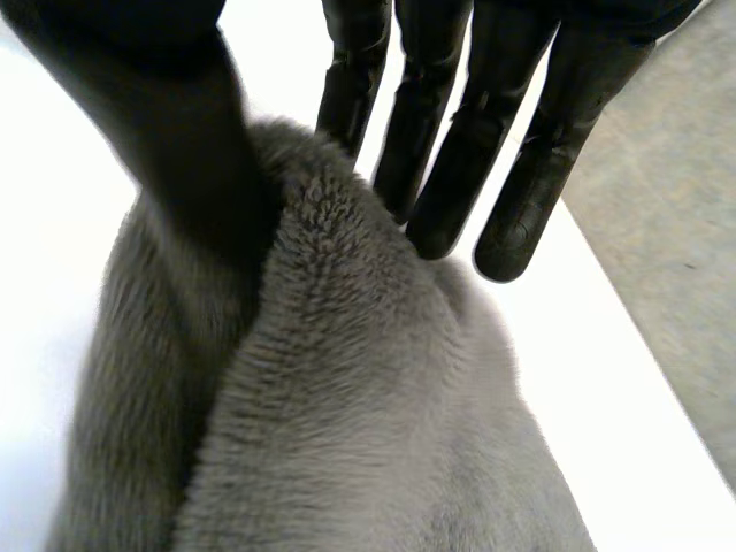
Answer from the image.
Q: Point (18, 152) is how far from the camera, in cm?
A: 33.7
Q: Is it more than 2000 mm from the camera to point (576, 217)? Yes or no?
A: no
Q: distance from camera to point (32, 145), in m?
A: 0.346
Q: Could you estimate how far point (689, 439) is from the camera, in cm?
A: 51.3
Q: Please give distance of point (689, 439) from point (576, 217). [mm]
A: 385
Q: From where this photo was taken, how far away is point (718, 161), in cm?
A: 62.4
